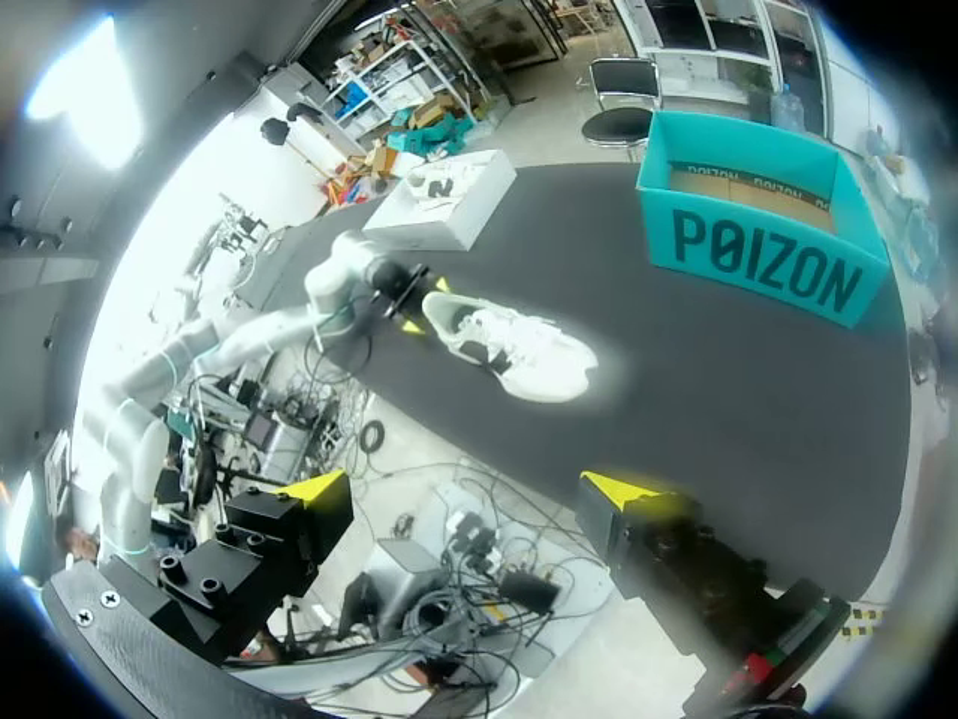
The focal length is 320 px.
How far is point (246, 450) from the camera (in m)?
2.699
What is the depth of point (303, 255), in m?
1.464
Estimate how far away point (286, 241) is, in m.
1.925
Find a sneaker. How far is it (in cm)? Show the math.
Pixel: (517, 348)
Edges: (496, 376), (517, 311)
Size in the image = sqrt((517 - 496)**2 + (376 - 311)**2) = 68 px
Actual size ~ 9.4 cm
Depth = focal length * actual size / size in the image = 320 * 9.4 / 68 = 44.2 cm
